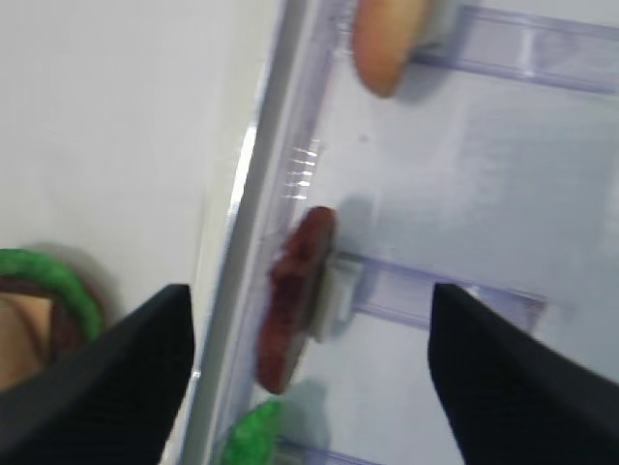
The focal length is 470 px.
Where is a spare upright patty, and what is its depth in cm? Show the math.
Pixel: (295, 301)
Endpoints: (270, 392), (314, 208)
Span in pixels = √((314 - 270)² + (392 - 208)²) = 189 px
Real span ≈ 8.6 cm
Depth = focal length · real span / span in pixels = 470 · 8.6 / 189 = 21.4 cm
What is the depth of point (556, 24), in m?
0.248
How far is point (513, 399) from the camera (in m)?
0.077
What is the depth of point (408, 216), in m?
0.276
